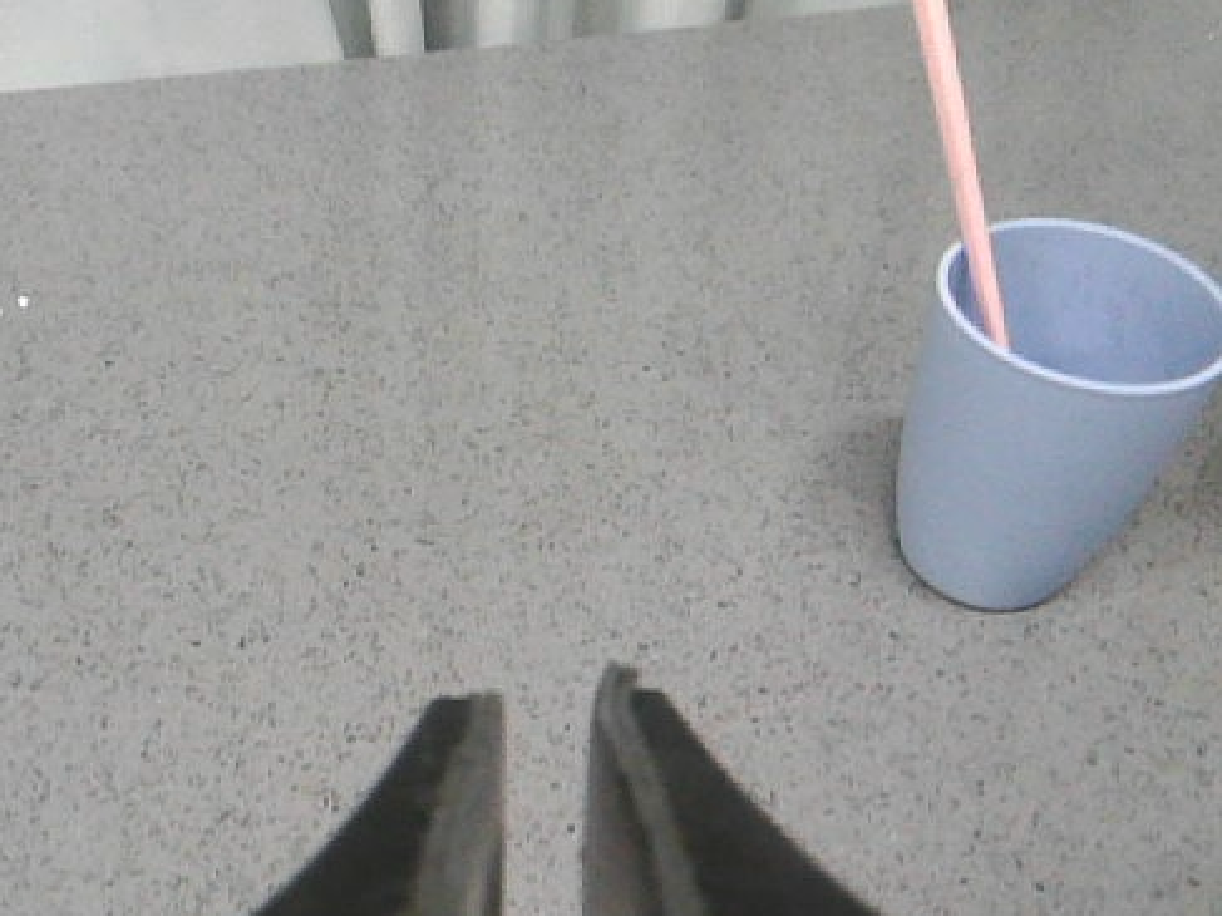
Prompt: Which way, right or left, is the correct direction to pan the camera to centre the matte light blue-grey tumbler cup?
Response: Right

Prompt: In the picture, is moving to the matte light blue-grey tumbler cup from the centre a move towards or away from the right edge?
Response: Towards

